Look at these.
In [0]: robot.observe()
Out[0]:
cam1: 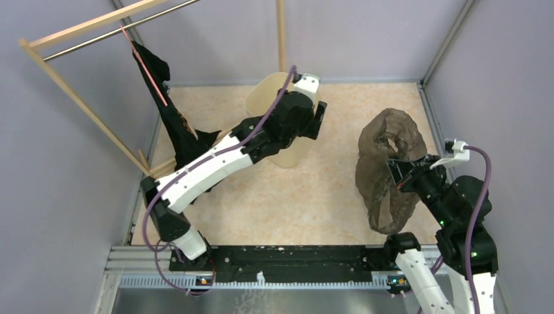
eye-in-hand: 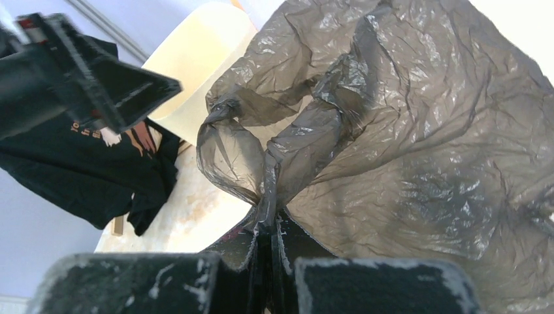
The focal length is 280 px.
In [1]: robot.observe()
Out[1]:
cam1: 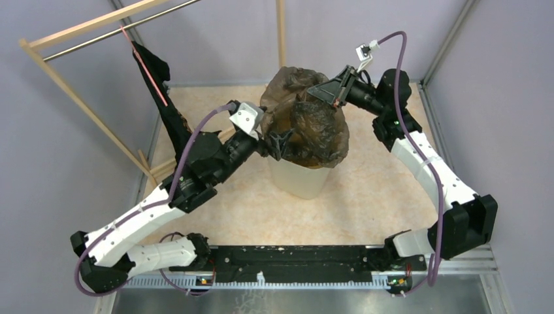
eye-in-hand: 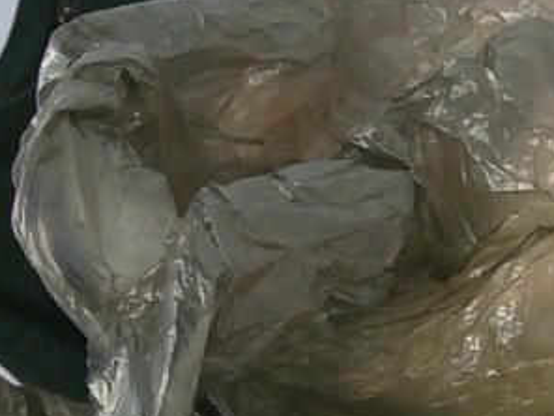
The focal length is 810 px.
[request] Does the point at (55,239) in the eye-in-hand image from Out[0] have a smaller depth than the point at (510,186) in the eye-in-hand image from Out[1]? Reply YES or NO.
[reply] NO
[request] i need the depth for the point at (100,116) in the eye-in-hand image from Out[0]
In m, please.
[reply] 0.246 metres
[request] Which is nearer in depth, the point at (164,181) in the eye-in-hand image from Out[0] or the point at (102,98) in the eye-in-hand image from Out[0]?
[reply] the point at (102,98) in the eye-in-hand image from Out[0]
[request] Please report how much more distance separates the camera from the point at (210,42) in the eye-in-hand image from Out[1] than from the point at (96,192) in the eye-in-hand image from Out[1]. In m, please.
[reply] 0.030 metres
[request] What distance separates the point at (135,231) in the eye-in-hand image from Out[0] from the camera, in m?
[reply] 0.694 metres
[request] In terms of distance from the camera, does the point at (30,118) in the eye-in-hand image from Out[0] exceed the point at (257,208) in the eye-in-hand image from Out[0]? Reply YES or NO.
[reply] YES
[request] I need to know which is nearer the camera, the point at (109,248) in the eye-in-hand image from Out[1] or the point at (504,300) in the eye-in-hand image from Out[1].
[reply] the point at (109,248) in the eye-in-hand image from Out[1]
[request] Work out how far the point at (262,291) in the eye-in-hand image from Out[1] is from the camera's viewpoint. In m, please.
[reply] 0.131 metres
